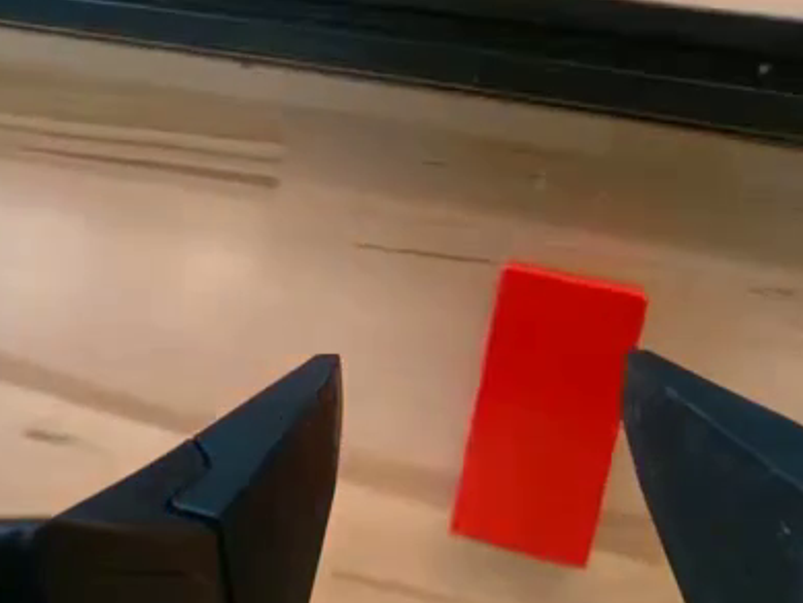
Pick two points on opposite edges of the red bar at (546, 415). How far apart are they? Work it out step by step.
Real span ≈ 6.1 cm
Edge pixels: (519, 551), (575, 277)
Apparent span = √((575 - 519)² + (551 - 277)²) = 280 px
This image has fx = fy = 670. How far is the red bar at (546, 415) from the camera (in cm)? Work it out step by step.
Depth = focal length · real span / apparent span = 670 · 6.1 / 280 = 14.6 cm
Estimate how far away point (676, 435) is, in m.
0.086
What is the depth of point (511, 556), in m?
0.160
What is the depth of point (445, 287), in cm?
15.8
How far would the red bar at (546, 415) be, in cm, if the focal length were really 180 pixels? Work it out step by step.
Depth = focal length · real span / apparent span = 180 · 6.1 / 280 = 3.9 cm
